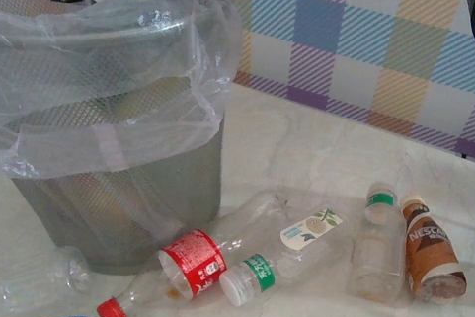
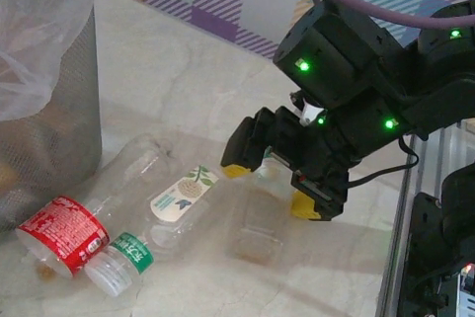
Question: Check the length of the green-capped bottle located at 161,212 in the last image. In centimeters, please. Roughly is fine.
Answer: I make the green-capped bottle located at 161,212 in the last image about 16 cm.

